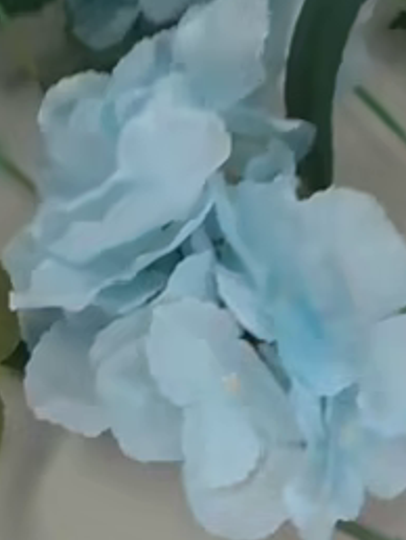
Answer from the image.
**Question:** How far does the spot at pixel (216, 484) sit from the spot at pixel (93, 321), in millimetres? Reply in plain English.
**Answer:** 57 millimetres

**Question:** Compute the depth of the spot at pixel (65, 88) in camera coordinates. (in millimetres) Reply in plain English.
**Answer:** Looks like 278 millimetres.

**Question:** Compute the depth of the spot at pixel (93, 321) in camera coordinates. (in millimetres) Reply in plain English.
**Answer:** The camera is 235 millimetres from the spot at pixel (93, 321).

**Question:** depth of the spot at pixel (216, 484)
(in millimetres) Reply in plain English.
**Answer:** Around 216 millimetres.

**Question:** I need to know which is nearer the camera, the spot at pixel (72, 9) or the spot at pixel (141, 509). Reply in plain English.
**Answer:** The spot at pixel (141, 509), it seems.

**Question:** The spot at pixel (386, 338) is how far from the camera, in millimetres? Reply in plain English.
**Answer:** It's 223 millimetres away.

